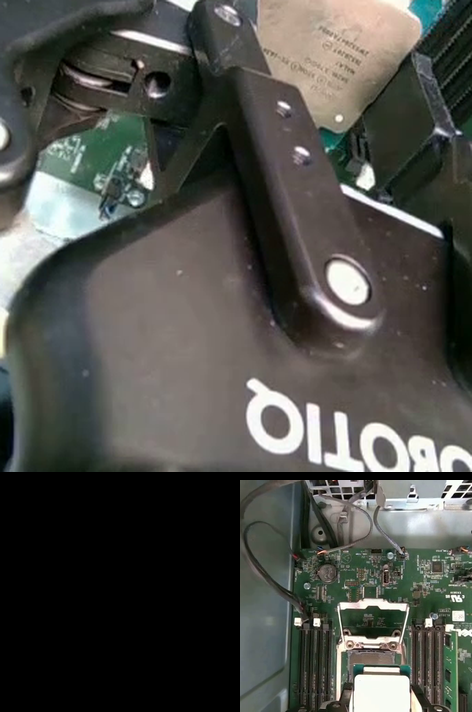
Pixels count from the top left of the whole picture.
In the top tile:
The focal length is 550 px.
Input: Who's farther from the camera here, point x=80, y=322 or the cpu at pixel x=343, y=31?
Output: The cpu at pixel x=343, y=31
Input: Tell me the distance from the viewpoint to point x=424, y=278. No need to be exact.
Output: 0.08 m
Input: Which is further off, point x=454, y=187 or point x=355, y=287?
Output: Point x=454, y=187
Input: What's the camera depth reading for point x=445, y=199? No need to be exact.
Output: 0.10 m
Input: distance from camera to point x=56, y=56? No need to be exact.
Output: 0.08 m
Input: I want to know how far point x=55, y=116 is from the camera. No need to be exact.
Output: 0.10 m
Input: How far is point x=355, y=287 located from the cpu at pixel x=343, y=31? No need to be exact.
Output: 0.09 m
